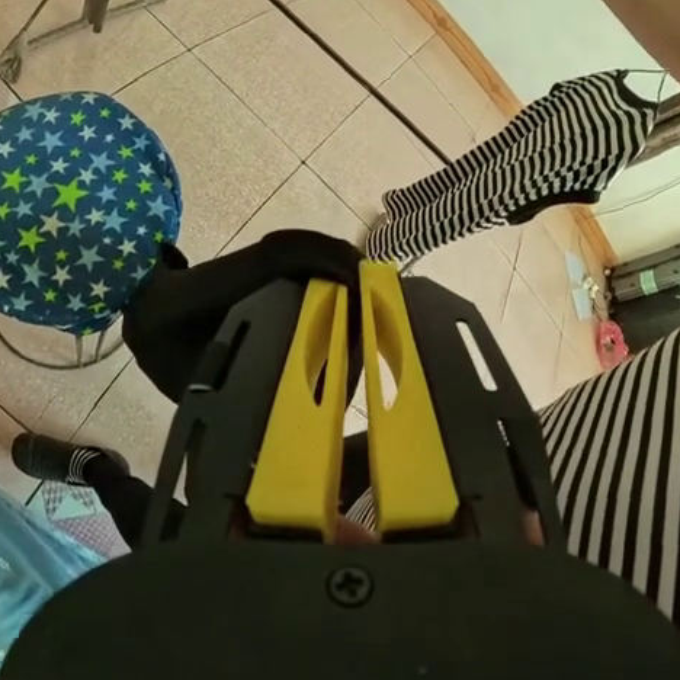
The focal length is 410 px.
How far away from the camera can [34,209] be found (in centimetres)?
52.5

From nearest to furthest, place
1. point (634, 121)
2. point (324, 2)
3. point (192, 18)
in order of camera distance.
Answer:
1. point (634, 121)
2. point (192, 18)
3. point (324, 2)

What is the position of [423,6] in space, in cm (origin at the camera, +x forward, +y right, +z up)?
(245.2, 65.2, 258.0)

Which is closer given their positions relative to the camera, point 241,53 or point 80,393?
point 80,393

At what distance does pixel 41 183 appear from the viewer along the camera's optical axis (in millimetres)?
534

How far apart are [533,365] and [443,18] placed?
2.751 m

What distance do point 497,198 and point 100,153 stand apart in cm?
81.8

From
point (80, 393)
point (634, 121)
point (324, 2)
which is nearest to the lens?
point (634, 121)

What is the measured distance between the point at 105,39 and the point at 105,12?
0.468 feet

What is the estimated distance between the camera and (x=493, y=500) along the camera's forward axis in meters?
0.067

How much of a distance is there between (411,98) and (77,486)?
2.615 metres

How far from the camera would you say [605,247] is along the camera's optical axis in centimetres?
373.9

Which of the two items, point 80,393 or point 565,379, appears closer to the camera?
point 80,393

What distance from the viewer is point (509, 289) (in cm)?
262.0

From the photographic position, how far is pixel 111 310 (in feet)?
1.954

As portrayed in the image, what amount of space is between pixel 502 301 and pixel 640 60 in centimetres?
215.7

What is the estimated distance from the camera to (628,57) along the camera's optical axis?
2051mm

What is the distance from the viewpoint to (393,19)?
228.6 cm

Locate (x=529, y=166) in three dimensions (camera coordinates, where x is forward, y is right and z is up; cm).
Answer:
(75.3, 40.5, 35.8)

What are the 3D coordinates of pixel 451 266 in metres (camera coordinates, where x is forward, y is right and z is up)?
(2.269, 0.642, 0.413)

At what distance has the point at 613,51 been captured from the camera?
2081 millimetres

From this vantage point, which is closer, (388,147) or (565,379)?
(388,147)

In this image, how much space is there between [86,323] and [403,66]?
257.7 centimetres
